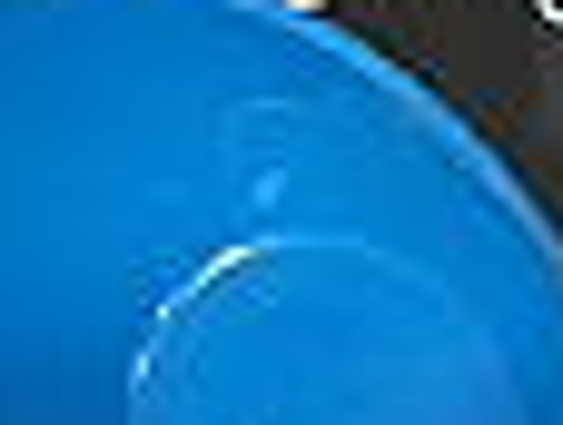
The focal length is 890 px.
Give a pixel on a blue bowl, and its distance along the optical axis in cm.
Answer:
[162, 331], 20.3 cm

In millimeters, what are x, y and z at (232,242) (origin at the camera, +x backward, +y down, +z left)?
(-192, 6, 9)

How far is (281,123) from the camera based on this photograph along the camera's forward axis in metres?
0.167

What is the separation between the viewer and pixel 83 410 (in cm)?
20.5

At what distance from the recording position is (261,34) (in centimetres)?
14.8

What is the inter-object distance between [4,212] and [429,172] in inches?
3.44

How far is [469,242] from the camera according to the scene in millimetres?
155

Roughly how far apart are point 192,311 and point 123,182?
32mm

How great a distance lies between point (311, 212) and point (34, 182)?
0.178 ft

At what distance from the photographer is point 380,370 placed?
17.6cm

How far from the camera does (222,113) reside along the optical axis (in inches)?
6.78

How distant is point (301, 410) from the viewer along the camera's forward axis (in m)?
0.186

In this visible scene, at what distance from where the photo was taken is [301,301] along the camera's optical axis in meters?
0.186

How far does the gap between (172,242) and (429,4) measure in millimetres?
503

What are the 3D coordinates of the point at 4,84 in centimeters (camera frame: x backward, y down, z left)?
(-17.7, -2.4, 4.9)
